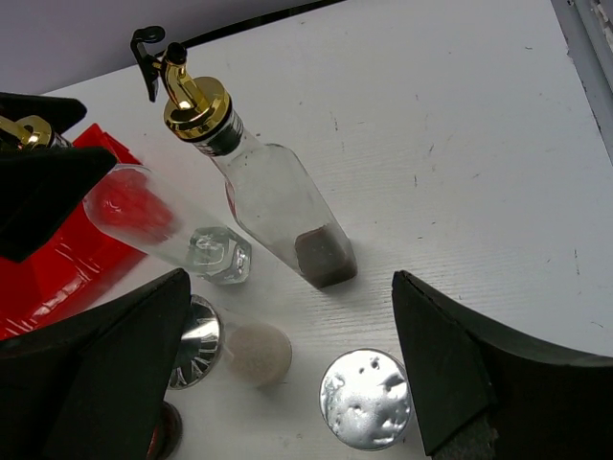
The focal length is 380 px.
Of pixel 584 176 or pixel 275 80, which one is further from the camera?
pixel 275 80

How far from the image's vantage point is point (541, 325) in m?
0.34

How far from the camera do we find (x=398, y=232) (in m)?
0.41

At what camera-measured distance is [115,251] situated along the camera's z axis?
48.7cm

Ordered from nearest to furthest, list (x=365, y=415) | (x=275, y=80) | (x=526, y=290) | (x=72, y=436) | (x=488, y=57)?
(x=72, y=436) → (x=365, y=415) → (x=526, y=290) → (x=488, y=57) → (x=275, y=80)

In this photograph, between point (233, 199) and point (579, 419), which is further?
point (233, 199)

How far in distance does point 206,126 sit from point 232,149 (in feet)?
0.08

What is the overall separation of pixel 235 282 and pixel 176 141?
0.26 metres

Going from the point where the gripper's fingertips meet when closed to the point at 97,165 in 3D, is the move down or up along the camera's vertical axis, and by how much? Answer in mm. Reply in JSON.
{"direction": "up", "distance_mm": 61}

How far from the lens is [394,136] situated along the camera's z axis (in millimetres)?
454

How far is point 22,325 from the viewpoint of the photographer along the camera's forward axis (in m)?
0.48

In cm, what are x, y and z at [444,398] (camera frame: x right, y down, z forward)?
(3.5, 4.1, 9.3)

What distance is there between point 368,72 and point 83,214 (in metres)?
0.45

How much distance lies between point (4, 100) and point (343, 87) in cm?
37.5

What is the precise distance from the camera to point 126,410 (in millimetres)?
97

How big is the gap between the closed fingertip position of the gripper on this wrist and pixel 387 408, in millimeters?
119

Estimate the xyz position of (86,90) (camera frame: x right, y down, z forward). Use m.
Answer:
(-0.415, -0.273, 0.699)

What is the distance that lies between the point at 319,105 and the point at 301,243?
11.05 inches

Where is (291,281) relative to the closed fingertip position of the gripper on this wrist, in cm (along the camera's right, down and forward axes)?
(-1.1, 3.5, 28.0)

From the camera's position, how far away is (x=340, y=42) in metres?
0.54

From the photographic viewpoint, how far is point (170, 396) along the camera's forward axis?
1.395 ft

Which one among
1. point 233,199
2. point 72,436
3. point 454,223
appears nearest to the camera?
point 72,436

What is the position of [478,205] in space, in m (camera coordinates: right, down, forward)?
(0.180, -0.032, 0.392)

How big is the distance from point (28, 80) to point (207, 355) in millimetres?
773

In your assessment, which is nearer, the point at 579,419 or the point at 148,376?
the point at 579,419

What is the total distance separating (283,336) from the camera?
15.75 inches

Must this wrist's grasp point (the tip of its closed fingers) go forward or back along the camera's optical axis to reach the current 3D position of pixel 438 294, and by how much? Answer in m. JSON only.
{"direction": "back", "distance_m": 0.036}
